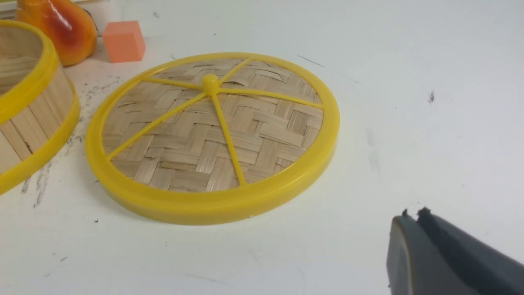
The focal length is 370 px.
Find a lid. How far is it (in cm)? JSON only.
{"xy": [213, 135], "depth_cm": 30.0}
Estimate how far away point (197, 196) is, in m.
0.267
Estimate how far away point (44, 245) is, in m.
0.269
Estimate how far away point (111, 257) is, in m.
0.259
